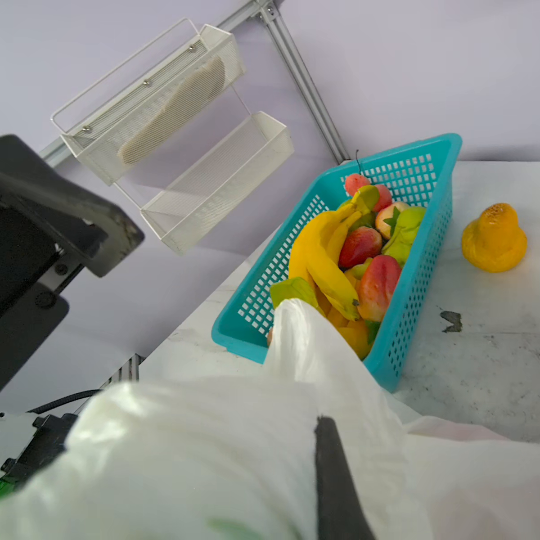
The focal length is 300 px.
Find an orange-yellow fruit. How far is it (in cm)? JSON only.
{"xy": [494, 237], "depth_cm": 32.0}
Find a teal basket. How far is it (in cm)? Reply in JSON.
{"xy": [416, 167], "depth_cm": 45.6}
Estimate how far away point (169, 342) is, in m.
0.684
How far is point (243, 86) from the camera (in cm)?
69.7
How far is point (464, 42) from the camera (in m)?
0.427
